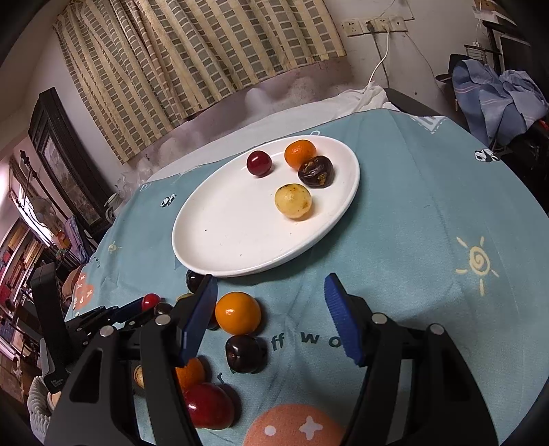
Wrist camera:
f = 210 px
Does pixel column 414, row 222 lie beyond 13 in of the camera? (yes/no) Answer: No
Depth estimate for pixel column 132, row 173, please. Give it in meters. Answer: ~1.118 m
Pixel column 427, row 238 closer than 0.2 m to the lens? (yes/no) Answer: Yes
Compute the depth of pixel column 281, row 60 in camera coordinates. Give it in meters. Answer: ~0.739 m
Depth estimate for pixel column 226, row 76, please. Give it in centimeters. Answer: ~77.0 cm
